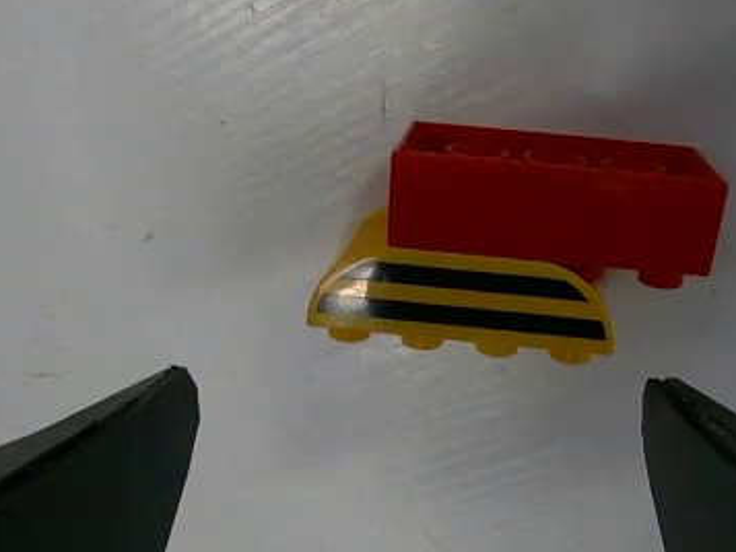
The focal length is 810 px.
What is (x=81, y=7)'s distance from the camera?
18.5cm

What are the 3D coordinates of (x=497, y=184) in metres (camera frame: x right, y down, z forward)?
(0.025, -0.017, 0.153)

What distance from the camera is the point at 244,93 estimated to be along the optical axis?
186 millimetres

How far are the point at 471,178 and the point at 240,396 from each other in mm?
96

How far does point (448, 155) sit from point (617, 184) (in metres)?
0.032

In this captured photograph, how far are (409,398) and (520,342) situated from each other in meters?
0.051

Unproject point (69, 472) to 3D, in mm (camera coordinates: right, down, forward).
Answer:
(-38, 25, 106)

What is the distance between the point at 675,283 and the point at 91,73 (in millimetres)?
137

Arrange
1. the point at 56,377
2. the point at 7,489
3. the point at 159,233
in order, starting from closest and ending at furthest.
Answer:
the point at 7,489 < the point at 159,233 < the point at 56,377

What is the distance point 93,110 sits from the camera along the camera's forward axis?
0.194 meters

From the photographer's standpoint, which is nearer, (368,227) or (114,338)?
(368,227)

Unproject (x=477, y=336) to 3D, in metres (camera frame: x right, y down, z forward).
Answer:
(0.023, 0.012, 0.164)

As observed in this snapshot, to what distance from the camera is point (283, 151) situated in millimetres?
189

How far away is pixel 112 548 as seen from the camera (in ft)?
0.390

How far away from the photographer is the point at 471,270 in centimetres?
15.9

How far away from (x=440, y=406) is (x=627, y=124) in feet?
0.276

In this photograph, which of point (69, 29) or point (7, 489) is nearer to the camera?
point (7, 489)

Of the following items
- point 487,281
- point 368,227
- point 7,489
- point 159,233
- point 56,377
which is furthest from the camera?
point 56,377

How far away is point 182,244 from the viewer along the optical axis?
20.2 centimetres

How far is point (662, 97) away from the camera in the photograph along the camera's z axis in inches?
6.65

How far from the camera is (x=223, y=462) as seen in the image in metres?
0.224

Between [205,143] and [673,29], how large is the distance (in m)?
0.107

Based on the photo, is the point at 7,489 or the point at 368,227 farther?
the point at 368,227
